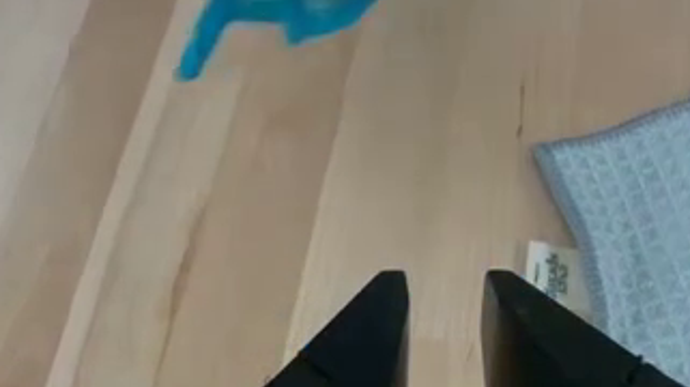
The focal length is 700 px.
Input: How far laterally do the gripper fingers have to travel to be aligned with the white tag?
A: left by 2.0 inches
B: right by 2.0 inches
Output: B
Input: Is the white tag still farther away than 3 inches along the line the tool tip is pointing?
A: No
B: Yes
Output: B
